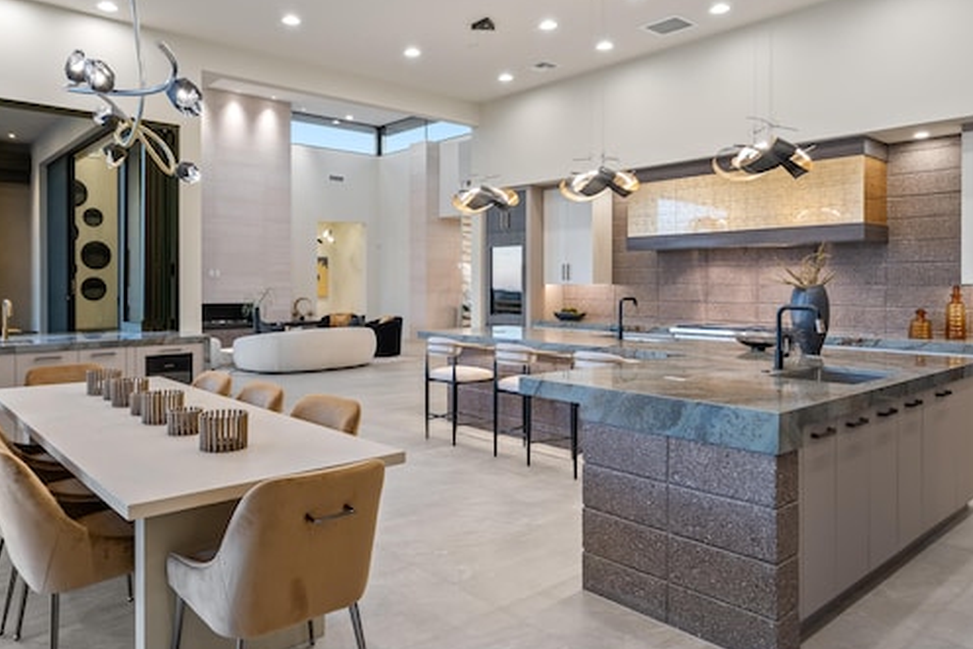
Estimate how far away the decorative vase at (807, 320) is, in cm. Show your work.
Endpoints: (809, 285), (810, 355)
True size ≈ 36.7 cm
Apparent size = √((810 − 809)² + (355 − 285)²) = 70 px
Focal length ≈ 680 px
Depth = focal length × true size ÷ apparent size = 680 × 36.7 ÷ 70 = 356.5 cm
